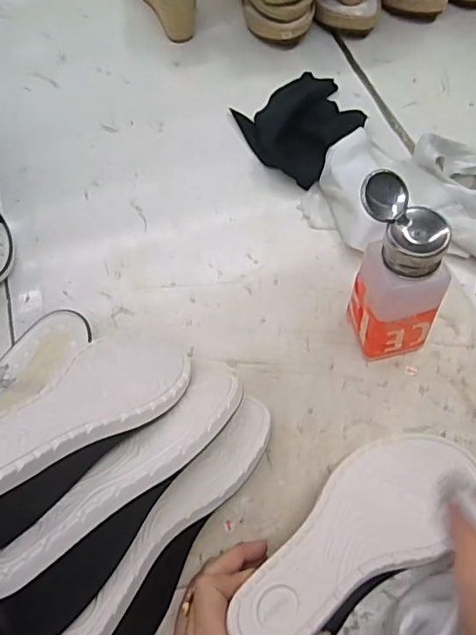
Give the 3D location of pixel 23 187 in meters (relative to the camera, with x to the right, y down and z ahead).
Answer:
(-0.227, -0.137, 0.548)

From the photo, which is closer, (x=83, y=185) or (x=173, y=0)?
(x=83, y=185)

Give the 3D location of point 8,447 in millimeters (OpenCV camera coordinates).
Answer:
(-132, 75, 293)

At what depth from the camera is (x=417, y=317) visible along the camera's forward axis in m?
0.39

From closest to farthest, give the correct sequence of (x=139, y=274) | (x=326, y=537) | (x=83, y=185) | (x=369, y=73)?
(x=326, y=537)
(x=139, y=274)
(x=83, y=185)
(x=369, y=73)

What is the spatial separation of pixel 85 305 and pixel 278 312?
0.588ft

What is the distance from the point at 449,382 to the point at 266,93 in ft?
1.26

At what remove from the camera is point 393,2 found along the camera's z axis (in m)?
0.65

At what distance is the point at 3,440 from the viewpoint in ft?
0.97

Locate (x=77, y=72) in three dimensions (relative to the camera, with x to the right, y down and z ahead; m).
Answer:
(-0.198, -0.300, 0.641)

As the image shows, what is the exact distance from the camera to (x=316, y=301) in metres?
0.47

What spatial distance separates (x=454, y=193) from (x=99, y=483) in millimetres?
396

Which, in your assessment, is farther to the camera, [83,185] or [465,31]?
[465,31]

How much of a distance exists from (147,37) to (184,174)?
24.6 centimetres

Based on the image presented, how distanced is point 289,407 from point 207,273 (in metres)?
0.15

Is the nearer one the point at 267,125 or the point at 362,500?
the point at 362,500

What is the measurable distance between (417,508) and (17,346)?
0.35 metres

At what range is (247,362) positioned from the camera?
44.7 centimetres

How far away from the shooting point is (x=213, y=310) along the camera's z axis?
0.47 metres

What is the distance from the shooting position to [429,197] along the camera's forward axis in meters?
0.49

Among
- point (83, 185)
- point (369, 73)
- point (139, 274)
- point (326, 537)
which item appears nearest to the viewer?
point (326, 537)

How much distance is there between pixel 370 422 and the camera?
0.42 m

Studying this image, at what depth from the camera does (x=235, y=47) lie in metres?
0.65
